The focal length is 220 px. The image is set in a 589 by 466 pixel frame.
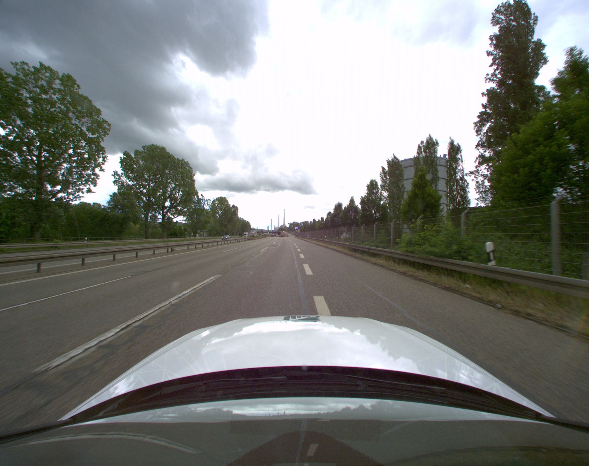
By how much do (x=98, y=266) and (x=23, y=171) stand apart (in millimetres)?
28253

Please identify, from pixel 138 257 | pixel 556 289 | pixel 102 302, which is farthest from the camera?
pixel 138 257

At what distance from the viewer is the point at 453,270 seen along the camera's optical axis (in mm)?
6807

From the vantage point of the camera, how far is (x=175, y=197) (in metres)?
61.0

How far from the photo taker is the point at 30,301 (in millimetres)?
5229

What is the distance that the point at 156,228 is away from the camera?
55.3 meters

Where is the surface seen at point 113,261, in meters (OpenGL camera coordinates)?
(-11.34, -1.79, -13.53)

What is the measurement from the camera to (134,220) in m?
47.3

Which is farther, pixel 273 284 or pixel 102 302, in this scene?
pixel 273 284

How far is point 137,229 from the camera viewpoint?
5249 cm

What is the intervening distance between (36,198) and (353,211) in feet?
133

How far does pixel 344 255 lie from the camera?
15712 mm

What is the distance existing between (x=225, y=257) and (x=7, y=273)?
934 centimetres

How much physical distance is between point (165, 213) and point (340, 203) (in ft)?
158

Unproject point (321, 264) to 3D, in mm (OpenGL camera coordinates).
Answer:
(1164, -1622, -11233)

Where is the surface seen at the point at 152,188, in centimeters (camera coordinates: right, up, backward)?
(-3552, 1035, -5353)

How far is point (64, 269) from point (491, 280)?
16.7m

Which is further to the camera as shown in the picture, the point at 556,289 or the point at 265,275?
the point at 265,275

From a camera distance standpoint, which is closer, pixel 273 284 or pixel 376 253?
pixel 273 284

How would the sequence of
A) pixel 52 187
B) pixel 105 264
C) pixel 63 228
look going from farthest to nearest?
1. pixel 63 228
2. pixel 52 187
3. pixel 105 264

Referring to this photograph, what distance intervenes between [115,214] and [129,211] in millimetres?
2780

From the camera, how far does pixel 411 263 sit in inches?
360

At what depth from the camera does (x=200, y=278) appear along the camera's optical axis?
785 centimetres
